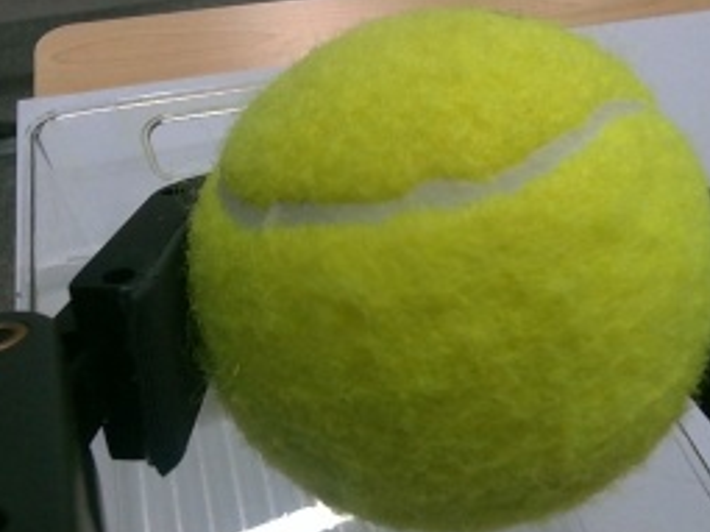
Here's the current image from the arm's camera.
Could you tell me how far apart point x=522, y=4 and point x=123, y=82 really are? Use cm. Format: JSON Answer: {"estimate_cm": 28.6}
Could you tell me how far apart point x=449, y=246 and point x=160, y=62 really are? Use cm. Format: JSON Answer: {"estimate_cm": 37.4}
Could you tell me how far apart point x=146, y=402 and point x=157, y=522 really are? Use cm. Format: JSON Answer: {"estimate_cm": 14.3}
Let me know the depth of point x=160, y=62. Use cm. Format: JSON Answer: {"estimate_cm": 38.8}
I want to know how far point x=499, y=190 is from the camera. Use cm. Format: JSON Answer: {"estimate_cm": 6.1}
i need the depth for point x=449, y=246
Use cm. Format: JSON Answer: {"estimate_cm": 6.1}
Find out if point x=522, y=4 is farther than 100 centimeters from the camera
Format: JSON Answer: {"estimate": false}
